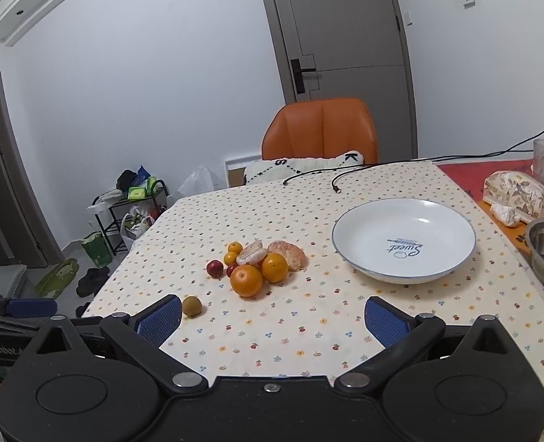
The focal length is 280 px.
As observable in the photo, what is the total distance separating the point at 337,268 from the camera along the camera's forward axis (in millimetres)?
388

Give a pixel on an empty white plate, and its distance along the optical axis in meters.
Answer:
(403,239), 0.403 meters

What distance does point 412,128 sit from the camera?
69.46 inches

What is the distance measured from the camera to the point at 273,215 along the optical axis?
0.576m

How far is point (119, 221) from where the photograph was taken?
208.9 cm

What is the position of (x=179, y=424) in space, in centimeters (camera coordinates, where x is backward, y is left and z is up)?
(-4.1, 1.7, -3.8)

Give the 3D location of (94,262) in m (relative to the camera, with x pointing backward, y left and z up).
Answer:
(-2.031, 1.473, -0.334)

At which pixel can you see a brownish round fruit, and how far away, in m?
[192,306], 0.350 m

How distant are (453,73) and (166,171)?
200.3 centimetres

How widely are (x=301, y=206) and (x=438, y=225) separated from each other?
0.919 ft

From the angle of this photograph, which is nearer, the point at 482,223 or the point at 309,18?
the point at 482,223

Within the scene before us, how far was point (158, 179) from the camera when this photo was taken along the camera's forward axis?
82.32 inches

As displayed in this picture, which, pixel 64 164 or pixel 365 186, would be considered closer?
pixel 365 186

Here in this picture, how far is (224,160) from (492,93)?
5.624 ft

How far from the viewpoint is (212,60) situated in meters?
1.679

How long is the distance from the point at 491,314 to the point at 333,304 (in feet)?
0.646

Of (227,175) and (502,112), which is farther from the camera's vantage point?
(227,175)

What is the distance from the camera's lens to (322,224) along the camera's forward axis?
50.4cm

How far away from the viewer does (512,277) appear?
273 mm
